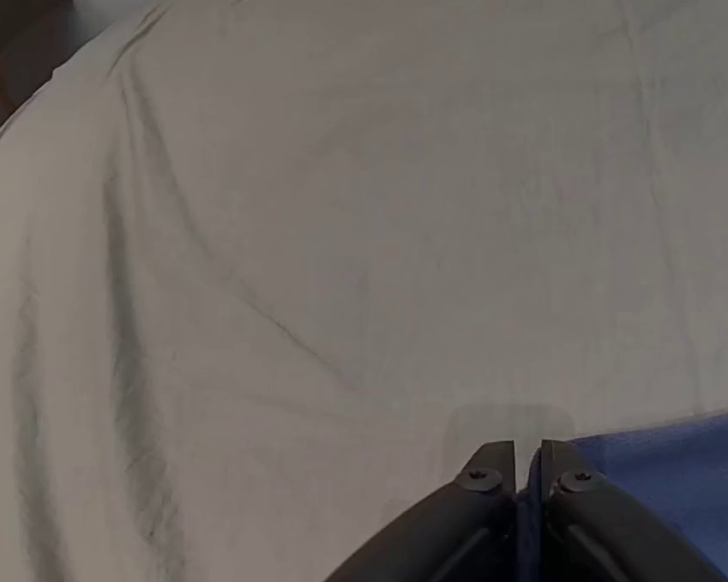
(1) Where along the depth axis is the surface at [578, 104], counting from the camera? No need to be exact.
Solution: Approximately 276 mm.
(2) I want to know how far the surface at [498, 411] is from the camera. No need to be exact.
Solution: Approximately 175 mm.
(3) Can you tell if the surface at [275, 468] is more than 290 mm away from the camera?
Solution: No.
(4) Kindly provide the distance between the surface at [667, 289] and the surface at [693, 316]. No need to be exact.
Solution: Approximately 18 mm.
(5) How far from the camera would you say the surface at [300, 570] is? No need to be exact.
Solution: Approximately 162 mm.
